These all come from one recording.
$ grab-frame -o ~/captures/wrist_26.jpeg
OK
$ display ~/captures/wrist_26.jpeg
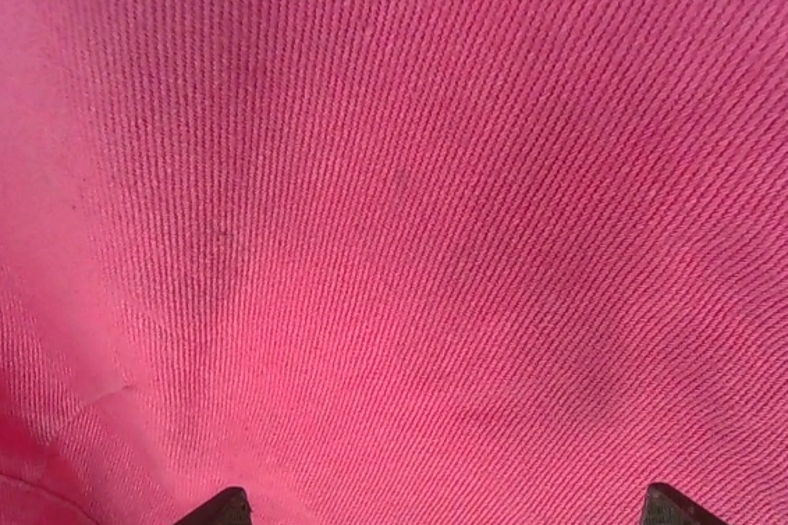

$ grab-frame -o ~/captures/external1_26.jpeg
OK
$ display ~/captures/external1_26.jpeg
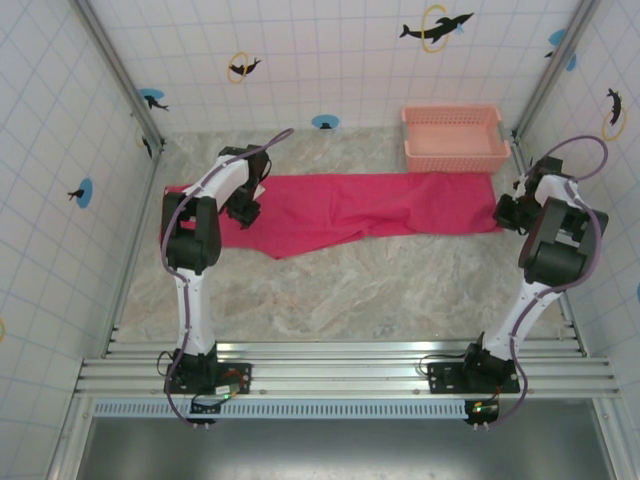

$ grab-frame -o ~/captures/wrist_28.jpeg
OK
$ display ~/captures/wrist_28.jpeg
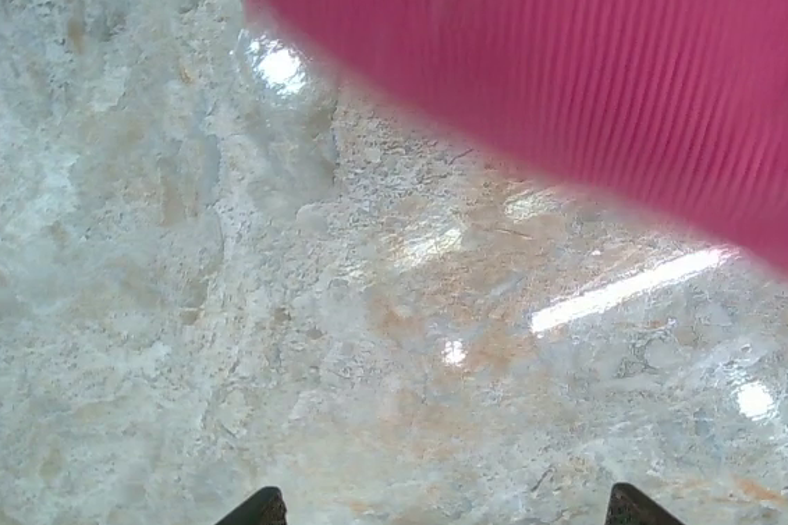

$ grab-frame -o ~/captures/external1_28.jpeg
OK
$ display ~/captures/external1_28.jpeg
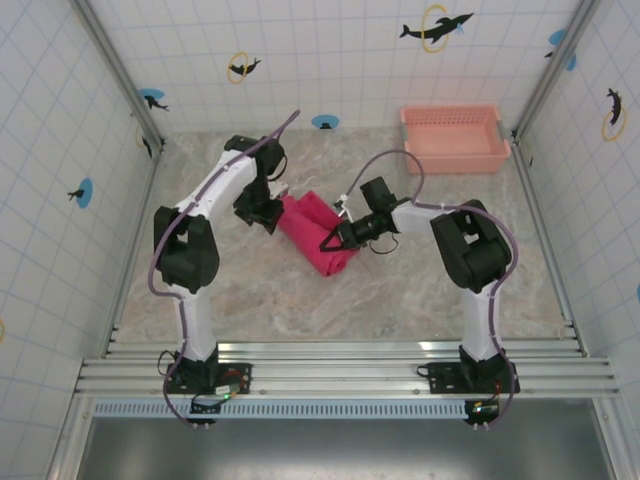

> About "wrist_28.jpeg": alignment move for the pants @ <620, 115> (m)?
Right by 0.047 meters / up by 0.058 meters.
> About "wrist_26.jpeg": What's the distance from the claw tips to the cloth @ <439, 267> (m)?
~0.047 meters.
